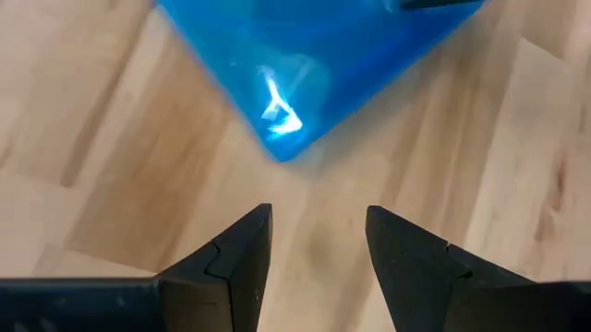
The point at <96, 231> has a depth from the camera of 0.11 meters.
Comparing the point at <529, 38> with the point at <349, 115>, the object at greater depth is the point at <529, 38>.
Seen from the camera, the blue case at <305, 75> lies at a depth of 0.13 meters.
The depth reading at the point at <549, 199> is 0.16 meters.
